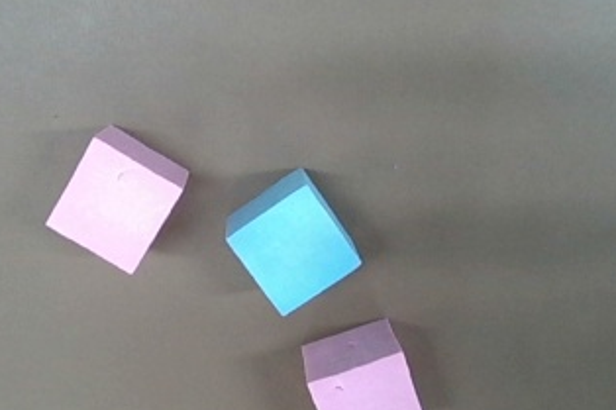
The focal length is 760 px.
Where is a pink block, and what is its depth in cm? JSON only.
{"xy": [358, 373], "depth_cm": 47.8}
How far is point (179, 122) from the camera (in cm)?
49.6
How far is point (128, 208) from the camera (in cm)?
45.3
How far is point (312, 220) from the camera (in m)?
0.453
